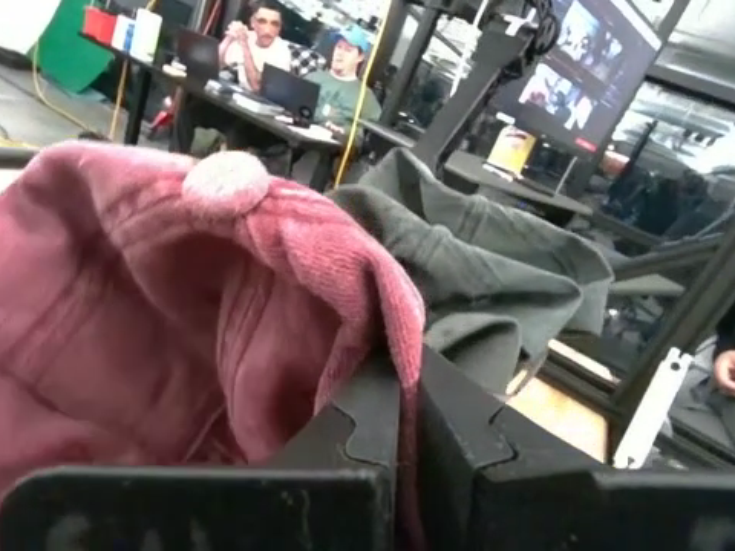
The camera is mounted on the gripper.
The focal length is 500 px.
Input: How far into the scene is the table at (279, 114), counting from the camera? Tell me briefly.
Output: Maybe 2224 millimeters.
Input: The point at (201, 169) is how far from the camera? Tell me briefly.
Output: Depth: 123 millimeters.
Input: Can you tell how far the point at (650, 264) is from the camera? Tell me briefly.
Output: The camera is 555 millimeters from the point at (650, 264).
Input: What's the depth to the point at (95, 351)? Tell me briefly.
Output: I'd estimate 160 millimeters.
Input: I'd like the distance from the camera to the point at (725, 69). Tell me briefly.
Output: About 2725 millimeters from the camera.
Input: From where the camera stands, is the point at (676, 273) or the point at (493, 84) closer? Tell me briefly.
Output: That would be the point at (676, 273).
